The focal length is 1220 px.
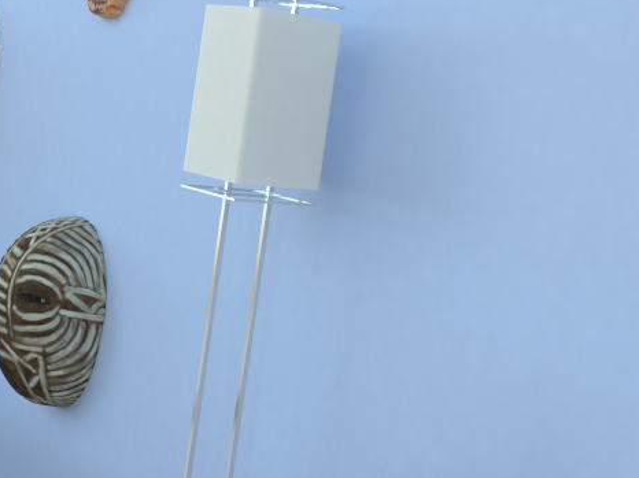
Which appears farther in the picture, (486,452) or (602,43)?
(486,452)

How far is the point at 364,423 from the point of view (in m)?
2.17

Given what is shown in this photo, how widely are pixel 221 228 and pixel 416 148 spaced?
373 mm

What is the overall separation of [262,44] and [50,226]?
112 cm

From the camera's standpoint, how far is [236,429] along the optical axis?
2.26 m

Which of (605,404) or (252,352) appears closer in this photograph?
(605,404)

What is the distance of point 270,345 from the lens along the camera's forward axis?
2.39 meters

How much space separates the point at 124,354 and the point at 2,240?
2.42 feet

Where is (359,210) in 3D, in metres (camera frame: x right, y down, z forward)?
(0.07, -0.05, 2.20)

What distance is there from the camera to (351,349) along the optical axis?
220 cm

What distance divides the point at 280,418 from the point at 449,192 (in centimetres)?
61

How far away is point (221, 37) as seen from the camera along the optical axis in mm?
2120

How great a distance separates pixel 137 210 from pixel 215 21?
0.79 metres

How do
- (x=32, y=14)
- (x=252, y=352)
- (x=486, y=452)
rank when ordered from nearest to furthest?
(x=486, y=452)
(x=252, y=352)
(x=32, y=14)

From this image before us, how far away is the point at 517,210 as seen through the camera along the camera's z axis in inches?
74.5

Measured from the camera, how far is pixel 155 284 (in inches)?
108

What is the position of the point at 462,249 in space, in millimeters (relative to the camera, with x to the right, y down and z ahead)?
(234, 18, 1985)

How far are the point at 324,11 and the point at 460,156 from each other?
0.48m

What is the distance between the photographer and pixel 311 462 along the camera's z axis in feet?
7.47

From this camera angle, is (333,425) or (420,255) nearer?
(420,255)

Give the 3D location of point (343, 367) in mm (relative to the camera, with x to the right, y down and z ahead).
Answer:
(45, 230, 2217)

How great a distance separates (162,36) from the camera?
2773 millimetres

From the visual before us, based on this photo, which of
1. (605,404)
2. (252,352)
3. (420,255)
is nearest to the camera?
(605,404)
